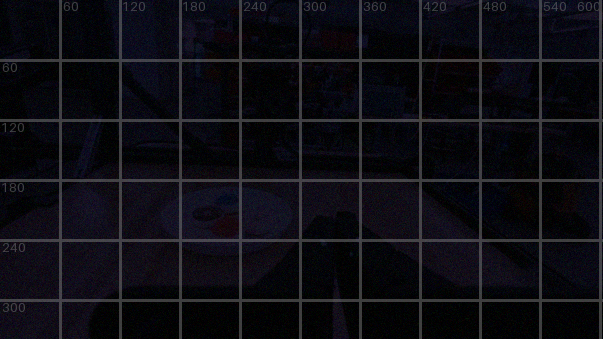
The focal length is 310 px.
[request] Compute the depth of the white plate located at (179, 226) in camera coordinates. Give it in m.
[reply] 0.44
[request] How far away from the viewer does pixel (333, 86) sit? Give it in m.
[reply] 2.41
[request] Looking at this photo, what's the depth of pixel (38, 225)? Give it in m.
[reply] 0.43
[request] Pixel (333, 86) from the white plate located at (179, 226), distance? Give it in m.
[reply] 2.14
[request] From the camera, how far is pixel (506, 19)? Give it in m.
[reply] 4.58
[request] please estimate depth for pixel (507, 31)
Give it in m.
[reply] 4.72
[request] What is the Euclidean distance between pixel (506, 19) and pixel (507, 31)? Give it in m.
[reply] 0.21
